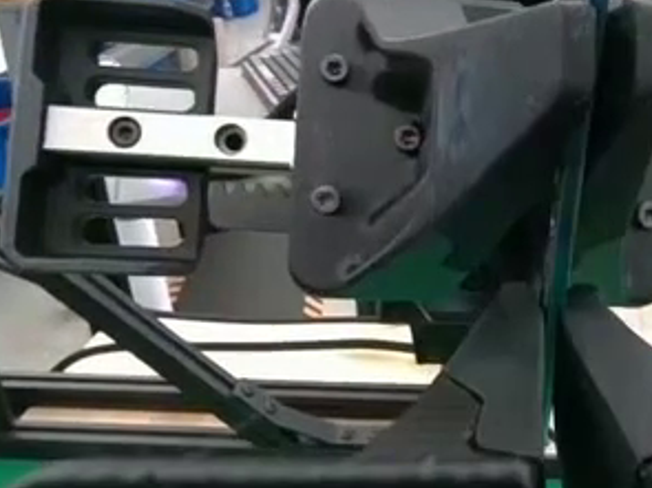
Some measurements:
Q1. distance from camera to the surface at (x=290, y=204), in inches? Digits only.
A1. 5.9

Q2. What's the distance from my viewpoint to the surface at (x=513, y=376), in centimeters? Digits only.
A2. 7.5

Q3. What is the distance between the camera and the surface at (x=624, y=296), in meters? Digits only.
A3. 0.121

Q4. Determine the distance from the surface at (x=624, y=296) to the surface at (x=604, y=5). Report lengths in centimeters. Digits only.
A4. 5.4

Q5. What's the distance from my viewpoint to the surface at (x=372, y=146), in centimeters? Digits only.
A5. 13.6

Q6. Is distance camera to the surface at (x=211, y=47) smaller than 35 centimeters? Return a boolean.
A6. True

